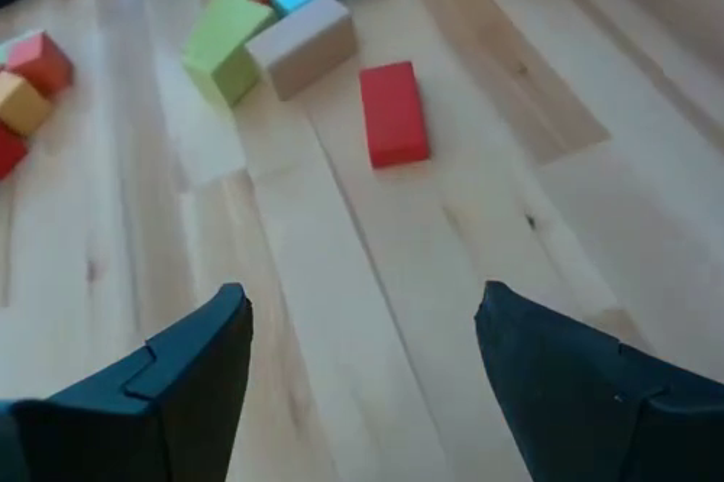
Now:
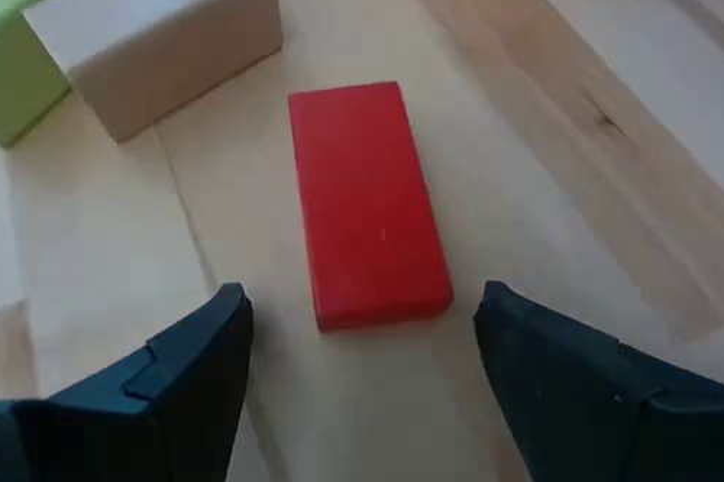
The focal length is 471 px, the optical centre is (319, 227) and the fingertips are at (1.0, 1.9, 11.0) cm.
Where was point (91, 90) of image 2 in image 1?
[275, 75]
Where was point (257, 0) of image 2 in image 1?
[345, 30]
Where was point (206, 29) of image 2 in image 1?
[322, 45]
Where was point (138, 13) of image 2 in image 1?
[294, 40]
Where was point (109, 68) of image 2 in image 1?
[282, 65]
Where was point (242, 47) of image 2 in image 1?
[338, 52]
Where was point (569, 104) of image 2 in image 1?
[507, 65]
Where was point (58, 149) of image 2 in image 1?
[254, 107]
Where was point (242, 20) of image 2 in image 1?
[339, 40]
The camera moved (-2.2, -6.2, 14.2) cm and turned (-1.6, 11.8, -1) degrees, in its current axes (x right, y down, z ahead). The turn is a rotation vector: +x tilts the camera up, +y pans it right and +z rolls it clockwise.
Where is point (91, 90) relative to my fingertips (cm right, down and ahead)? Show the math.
Match in image 1: (275, 75)
Lens distortion: small
With the camera's turn undone = (275, 75) rotated by (1.6, -11.8, 1) degrees = (176, 52)
Disparity in x = 176 - 91 = 85 px
Pixels from centre = 176 - 319 = -143 px
Depth = (focal length * move right - pixels from centre * move ahead) / disparity = (471 * (-2.2) - (-143) * 14.2) / 85 = (-1036.2 - (-2030.6)) / 85 = 994.4 / 85 = 11.7 cm
Right of the camera = (x - centre x) * depth / focal length = (91 - 319) * 11.7 / 471 = -5.7 cm
Down from the camera = (y - centre y) * depth / focal length = (90 - 227) * 11.7 / 471 = -3.4 cm
From the fingertips = (right, down, depth) - fingertips = (-5.7, -3.4, 11.7) - (1.0, 1.9, 11.0) = (-6.7, -5.3, 0.7) cm
Would the fingertips close on that exact spot? no
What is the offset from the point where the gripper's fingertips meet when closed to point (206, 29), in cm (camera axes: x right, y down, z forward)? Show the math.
Match in image 1: (322, 45)
Lens distortion: small
With the camera's turn undone = (322, 45) rotated by (1.6, -11.8, 1) degrees = (227, 25)
Disparity in x = 227 - 206 = 21 px
Pixels from centre = 227 - 319 = -92 px
Depth = (focal length * move right - pixels from centre * move ahead) / disparity = (471 * (-2.2) - (-92) * 14.2) / 21 = (-1036.2 - (-1306.4)) / 21 = 270.2 / 21 = 12.9 cm
Right of the camera = (x - centre x) * depth / focal length = (206 - 319) * 12.9 / 471 = -3.1 cm
Down from the camera = (y - centre y) * depth / focal length = (29 - 227) * 12.9 / 471 = -5.4 cm
From the fingertips = (right, down, depth) - fingertips = (-3.1, -5.4, 12.9) - (1.0, 1.9, 11.0) = (-4.1, -7.3, 1.9) cm
Would the fingertips close on that exact spot? no
